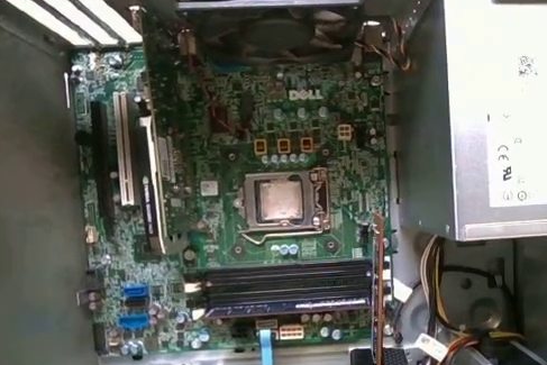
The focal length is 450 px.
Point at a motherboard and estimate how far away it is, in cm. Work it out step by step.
Location: (234, 180)
Endpoints: (81, 189), (388, 178)
Size in the image = sqrt((388 - 81)^2 + (189 - 178)^2) = 307 px
Physical size: about 24.5 cm
Depth = focal length * physical size / size in the image = 450 * 24.5 / 307 = 35.9 cm
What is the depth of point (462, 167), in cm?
22.2
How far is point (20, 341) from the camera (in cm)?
27.3
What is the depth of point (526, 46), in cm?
22.0
